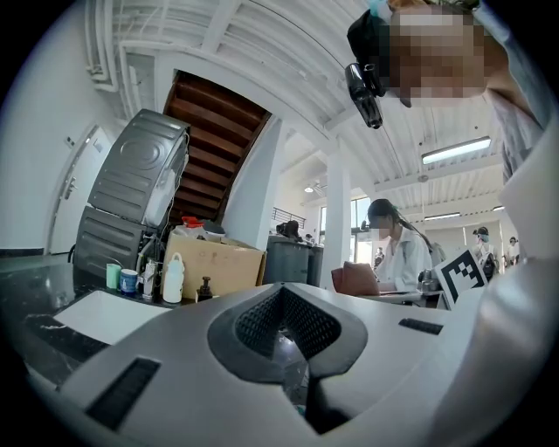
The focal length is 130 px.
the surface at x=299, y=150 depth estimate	257 cm
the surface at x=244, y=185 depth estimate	188 cm
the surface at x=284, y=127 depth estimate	138 cm
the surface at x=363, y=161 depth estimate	213 cm
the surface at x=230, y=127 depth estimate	145 cm
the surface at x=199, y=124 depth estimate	135 cm
